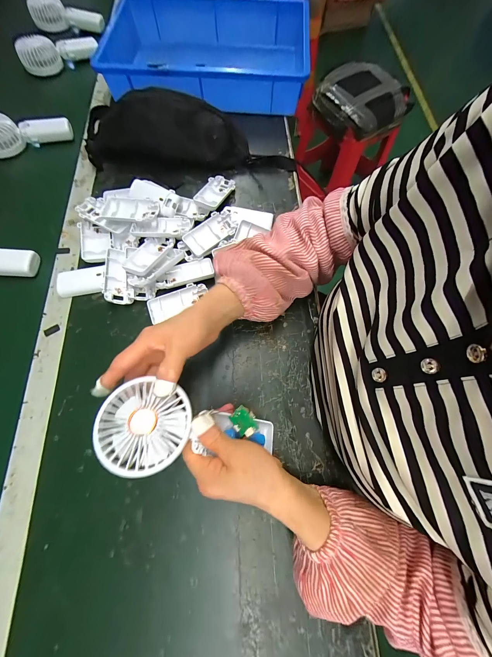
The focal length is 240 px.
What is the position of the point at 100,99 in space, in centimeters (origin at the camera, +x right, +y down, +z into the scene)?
(-35.0, -55.0, 57.3)

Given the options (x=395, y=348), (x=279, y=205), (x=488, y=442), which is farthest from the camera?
(x=279, y=205)

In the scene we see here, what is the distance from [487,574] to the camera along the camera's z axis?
147mm

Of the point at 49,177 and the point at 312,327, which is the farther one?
the point at 49,177

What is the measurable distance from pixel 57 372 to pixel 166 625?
336 mm

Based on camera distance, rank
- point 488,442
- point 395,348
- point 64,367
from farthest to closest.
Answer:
1. point 64,367
2. point 395,348
3. point 488,442

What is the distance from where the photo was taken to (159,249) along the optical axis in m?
0.406

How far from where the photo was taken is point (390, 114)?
937mm

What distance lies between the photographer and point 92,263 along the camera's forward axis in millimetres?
399

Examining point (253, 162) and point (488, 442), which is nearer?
point (488, 442)

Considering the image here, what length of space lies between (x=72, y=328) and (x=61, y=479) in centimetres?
20.6

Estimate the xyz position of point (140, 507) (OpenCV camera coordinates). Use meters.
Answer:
(-0.130, 0.220, 0.294)

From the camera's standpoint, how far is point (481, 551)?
14.9cm

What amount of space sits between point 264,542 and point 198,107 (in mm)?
675

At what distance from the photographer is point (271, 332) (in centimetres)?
37.1

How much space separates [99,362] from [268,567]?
34.2cm

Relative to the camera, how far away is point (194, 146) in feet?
1.487

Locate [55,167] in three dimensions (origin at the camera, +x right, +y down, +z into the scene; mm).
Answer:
(-443, -375, 557)

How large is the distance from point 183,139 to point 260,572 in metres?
0.672

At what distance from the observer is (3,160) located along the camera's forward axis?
52.6cm

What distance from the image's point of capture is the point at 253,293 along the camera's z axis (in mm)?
281

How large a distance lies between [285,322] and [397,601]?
0.998 feet

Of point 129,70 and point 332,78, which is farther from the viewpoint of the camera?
point 332,78
